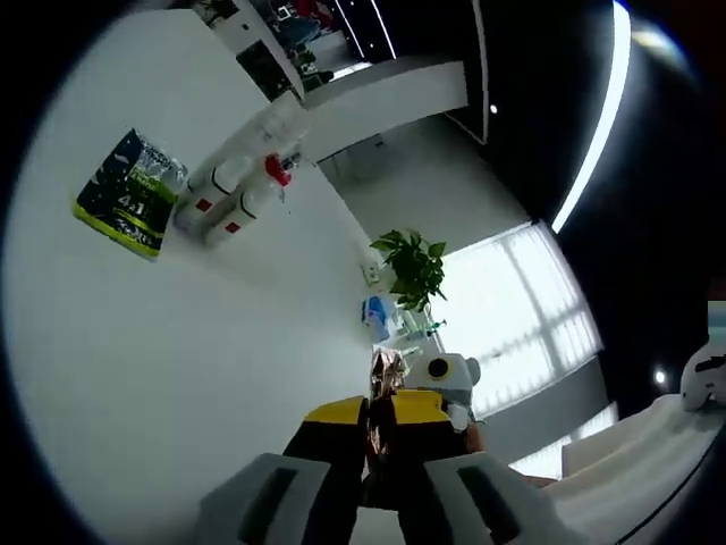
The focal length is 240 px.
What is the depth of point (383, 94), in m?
1.958
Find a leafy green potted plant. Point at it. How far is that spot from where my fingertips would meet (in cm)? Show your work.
Where the fingertips would meet: at (368, 380), depth ≈ 12.4 cm
Leafy green potted plant: at (413, 263), depth ≈ 100.2 cm
Ahead = object depth − fingertip depth = 100.2 − 12.4 = 87.8 cm
Right of the fingertips ≈ 17.1 cm
Down from the fingertips ≈ -15.2 cm
Straight-line distance = √(ahead² + right² + down²) = √(87.8² + 17.1² + (-15.2)²) = 90.7 cm
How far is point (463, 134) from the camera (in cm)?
291.7
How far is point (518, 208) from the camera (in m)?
2.402
